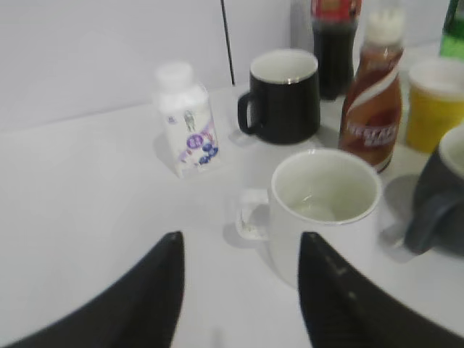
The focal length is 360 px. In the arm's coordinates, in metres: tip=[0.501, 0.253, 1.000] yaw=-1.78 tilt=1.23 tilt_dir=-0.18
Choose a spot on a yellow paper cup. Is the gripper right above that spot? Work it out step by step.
Yellow paper cup: at (436, 79)
Where the gripper would land: below the picture
Offset right in the picture ≈ 0.213 m
Offset up in the picture ≈ 0.297 m
Picture right, in the arm's axes = (cos(yaw), sin(yaw)) = (cos(-1.78), sin(-1.78)) = (-0.208, -0.978)
Picture up, in the arm's axes = (-sin(yaw), cos(yaw)) = (0.978, -0.208)
Move = offset right × picture right + offset up × picture up = 0.213 × (-0.208, -0.978) + 0.297 × (0.978, -0.208) = (0.246, -0.270) m
New position = tip + move = (0.501, 0.253) + (0.246, -0.270) = (0.747, -0.017) m
Distance to move = √(0.246² + (-0.270)²) = 0.365 m
Lined up (within 0.02 m)? 0.365 ≥ 0.02, so no
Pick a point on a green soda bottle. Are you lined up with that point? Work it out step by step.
Green soda bottle: at (453, 29)
Where the gripper would land: below the picture
Offset right in the picture ≈ 0.244 m
Offset up in the picture ≈ 0.345 m
Picture right, in the arm's axes = (cos(yaw), sin(yaw)) = (cos(-1.78), sin(-1.78)) = (-0.208, -0.978)
Picture up, in the arm's axes = (-sin(yaw), cos(yaw)) = (0.978, -0.208)
Move = offset right × picture right + offset up × picture up = 0.244 × (-0.208, -0.978) + 0.345 × (0.978, -0.208) = (0.287, -0.310) m
New position = tip + move = (0.501, 0.253) + (0.287, -0.310) = (0.788, -0.057) m
Distance to move = √(0.287² + (-0.310)²) = 0.422 m
Lined up (within 0.02 m)? 0.422 ≥ 0.02, so no
